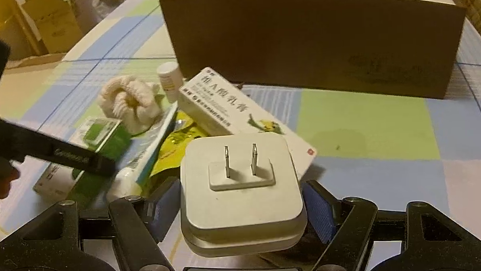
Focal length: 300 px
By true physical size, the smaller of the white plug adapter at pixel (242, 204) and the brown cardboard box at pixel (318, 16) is the white plug adapter.
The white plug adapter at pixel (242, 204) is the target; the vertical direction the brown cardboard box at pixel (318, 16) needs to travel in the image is down.
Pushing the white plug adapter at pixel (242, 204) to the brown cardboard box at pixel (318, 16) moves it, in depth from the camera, farther
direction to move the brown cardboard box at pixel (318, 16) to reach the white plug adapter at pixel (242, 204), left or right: left
